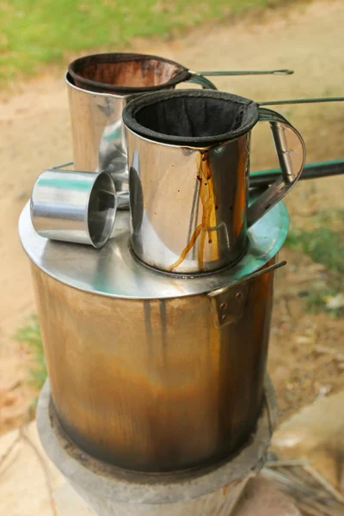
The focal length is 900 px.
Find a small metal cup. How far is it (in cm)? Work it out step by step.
Position in the image: (74, 206)
Edges: (31, 199), (115, 213)
Size in the image = √((115 - 31)² + (213 - 199)²) = 85 px
Actual size ≈ 9.3 cm
Distance = focal length × actual size / size in the image = 900 × 9.3 / 85 = 98.5 cm
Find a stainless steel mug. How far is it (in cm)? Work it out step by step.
Position in the image: (199, 177)
Edges: (173, 272), (224, 93)
Size in the image = √((224 - 173)² + (272 - 93)²) = 186 px
Actual size ≈ 19.6 cm
Distance = focal length × actual size / size in the image = 900 × 19.6 / 186 = 94.8 cm
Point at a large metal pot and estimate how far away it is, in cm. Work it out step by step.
Position in the image: (154, 348)
Edges: (38, 302), (262, 390)
Size in the image = √((262 - 38)² + (390 - 302)²) = 241 px
Actual size ≈ 26.9 cm
Distance = focal length × actual size / size in the image = 900 × 26.9 / 241 = 100.5 cm
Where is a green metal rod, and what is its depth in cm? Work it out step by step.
Position in the image: (247, 72)
Edges: (196, 72), (293, 71)
Size in the image = √((293 - 196)² + (72 - 71)²) = 97 px
Actual size ≈ 12.0 cm
Distance = focal length × actual size / size in the image = 900 × 12.0 / 97 = 111.3 cm
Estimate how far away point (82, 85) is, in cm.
102.9
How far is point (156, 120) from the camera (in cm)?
97.9
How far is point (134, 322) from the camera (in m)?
0.954
